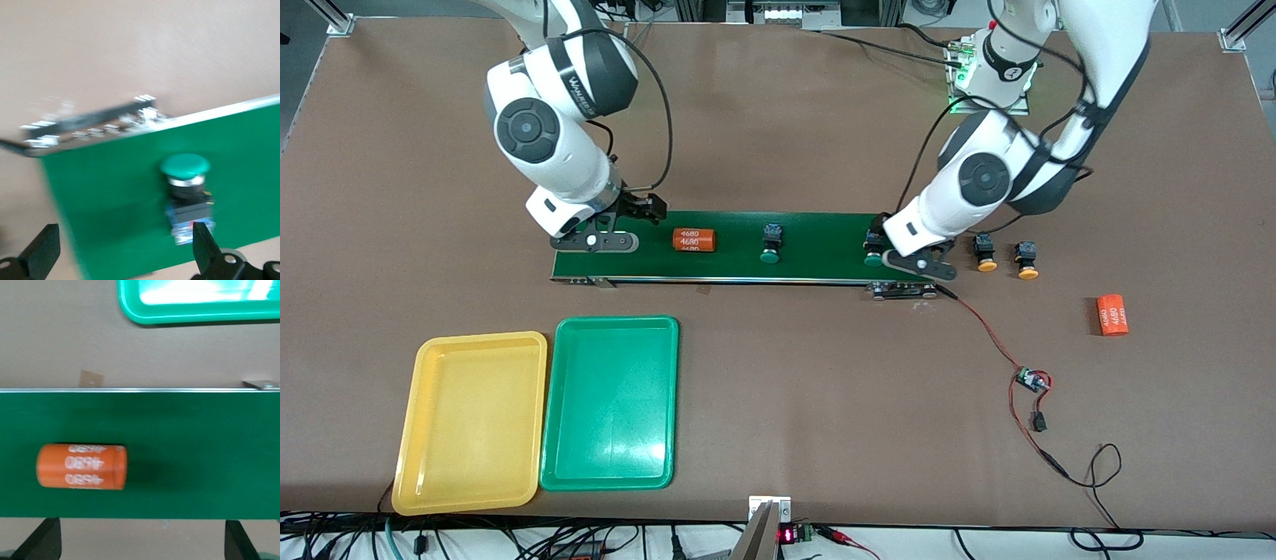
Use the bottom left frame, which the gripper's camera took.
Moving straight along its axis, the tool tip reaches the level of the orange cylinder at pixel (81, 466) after 10.7 centimeters.
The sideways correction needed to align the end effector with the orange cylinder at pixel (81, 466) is 6.7 centimeters to the left.
